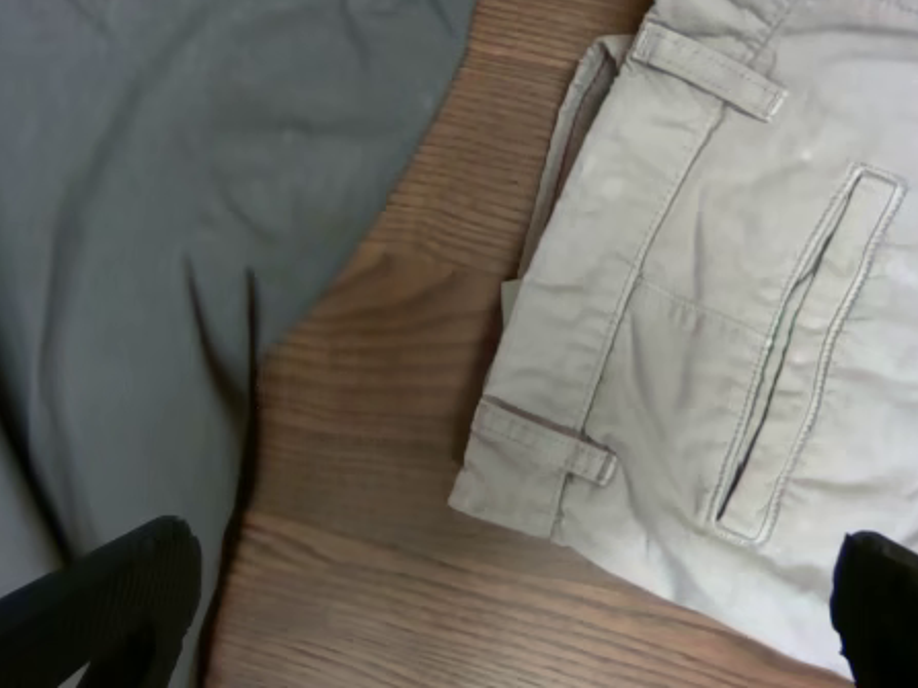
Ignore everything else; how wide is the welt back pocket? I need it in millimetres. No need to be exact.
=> The welt back pocket: about 28 mm.
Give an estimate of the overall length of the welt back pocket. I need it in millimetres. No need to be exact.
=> around 157 mm
